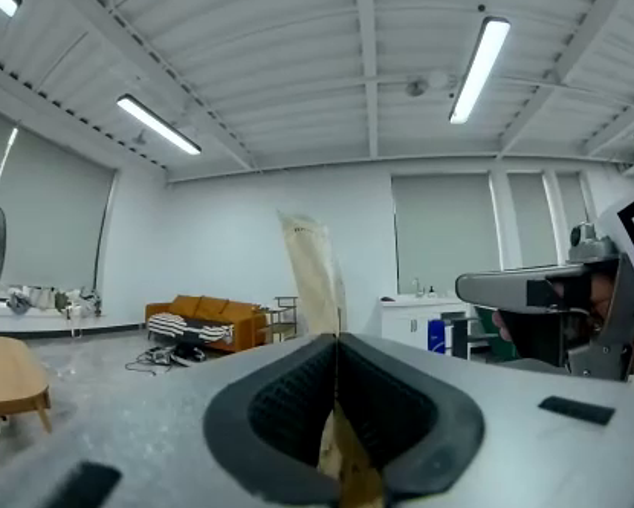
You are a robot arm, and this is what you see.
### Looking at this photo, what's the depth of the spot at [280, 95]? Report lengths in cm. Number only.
215.8

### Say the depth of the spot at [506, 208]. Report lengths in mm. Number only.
2800

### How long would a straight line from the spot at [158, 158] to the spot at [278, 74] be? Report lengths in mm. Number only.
3087

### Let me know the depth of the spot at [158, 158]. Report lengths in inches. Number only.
140.4

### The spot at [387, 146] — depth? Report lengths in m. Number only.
3.041

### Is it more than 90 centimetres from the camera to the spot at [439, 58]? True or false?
true

